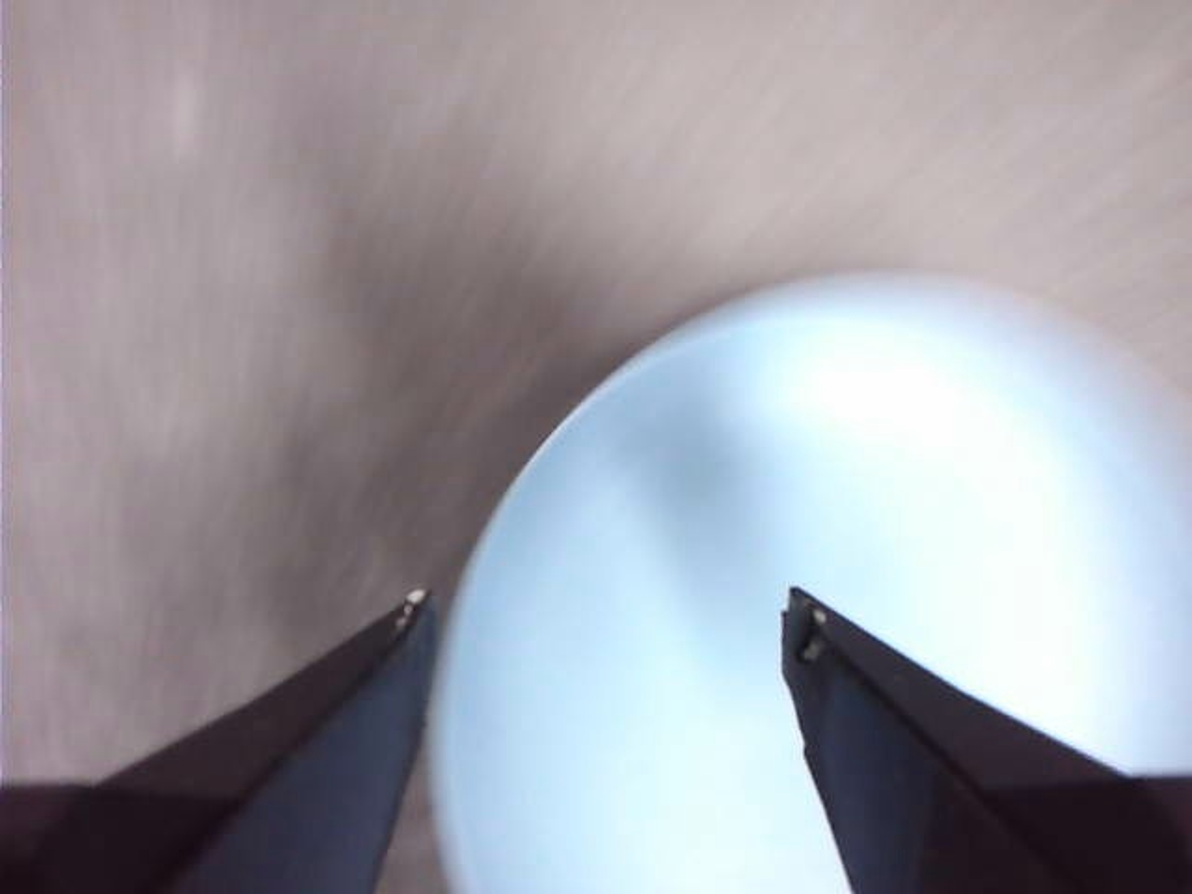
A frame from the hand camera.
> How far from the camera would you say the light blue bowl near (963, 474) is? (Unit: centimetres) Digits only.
24.6
